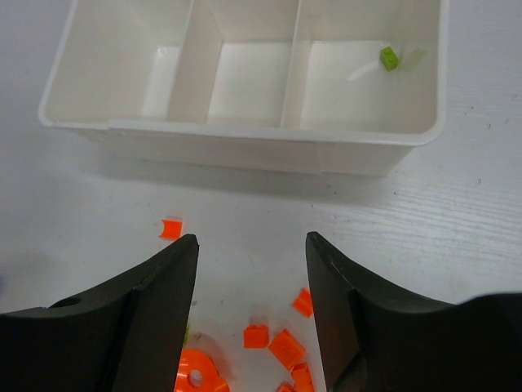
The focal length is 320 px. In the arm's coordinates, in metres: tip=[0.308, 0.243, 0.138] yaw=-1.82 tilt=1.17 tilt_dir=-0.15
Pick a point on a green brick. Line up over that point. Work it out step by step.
Green brick: at (388, 57)
Where the gripper would land: (291, 261)
Offset right in the picture ≈ 0.089 m
Offset up in the picture ≈ 0.159 m
Picture right, in the arm's axes = (cos(yaw), sin(yaw)) = (cos(-1.82), sin(-1.82)) = (-0.247, -0.969)
Picture up, in the arm's axes = (-sin(yaw), cos(yaw)) = (0.969, -0.247)
Move = offset right * picture right + offset up * picture up = 0.089 * (-0.247, -0.969) + 0.159 * (0.969, -0.247) = (0.132, -0.126) m
Target = tip + move = (0.308, 0.243) + (0.132, -0.126) = (0.440, 0.117) m
Length of the move = sqrt(0.132^2 + (-0.126)^2) = 0.182 m
Lined up to begin with (within 0.02 m)? 0.182 >= 0.02, so no
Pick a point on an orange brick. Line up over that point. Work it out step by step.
Orange brick: at (285, 346)
Where the gripper would land: (291, 261)
Offset right in the picture ≈ -0.005 m
Offset up in the picture ≈ -0.061 m
Picture right, in the arm's axes = (cos(yaw), sin(yaw)) = (cos(-1.82), sin(-1.82)) = (-0.247, -0.969)
Picture up, in the arm's axes = (-sin(yaw), cos(yaw)) = (0.969, -0.247)
Move = offset right * picture right + offset up * picture up = -0.005 * (-0.247, -0.969) + (-0.061) * (0.969, -0.247) = (-0.058, 0.020) m
Target = tip + move = (0.308, 0.243) + (-0.058, 0.020) = (0.250, 0.263) m
Length of the move = sqrt((-0.058)^2 + 0.020^2) = 0.061 m
Lined up to begin with (within 0.02 m)? 0.061 >= 0.02, so no
